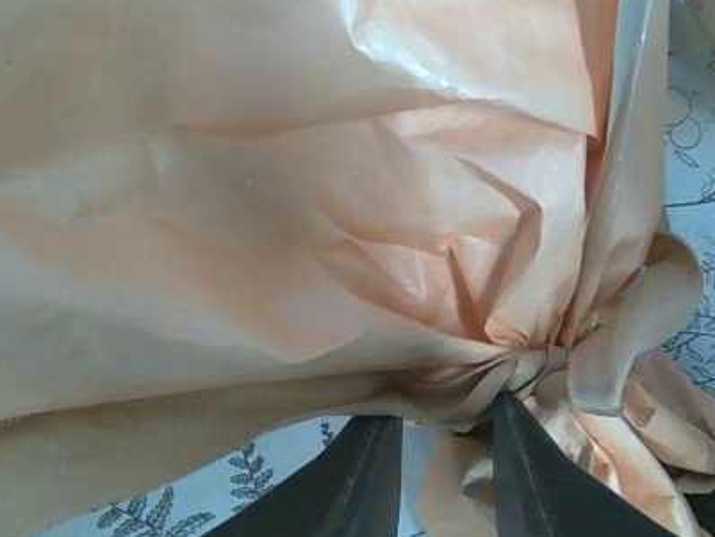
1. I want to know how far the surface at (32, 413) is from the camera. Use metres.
0.175 metres.
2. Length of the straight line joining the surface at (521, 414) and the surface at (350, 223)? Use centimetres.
4.7 centimetres.
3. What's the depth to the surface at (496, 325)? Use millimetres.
139 millimetres.
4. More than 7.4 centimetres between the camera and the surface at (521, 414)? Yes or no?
Yes.
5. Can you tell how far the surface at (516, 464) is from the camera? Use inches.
4.2 inches.
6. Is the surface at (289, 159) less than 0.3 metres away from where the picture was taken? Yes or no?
Yes.
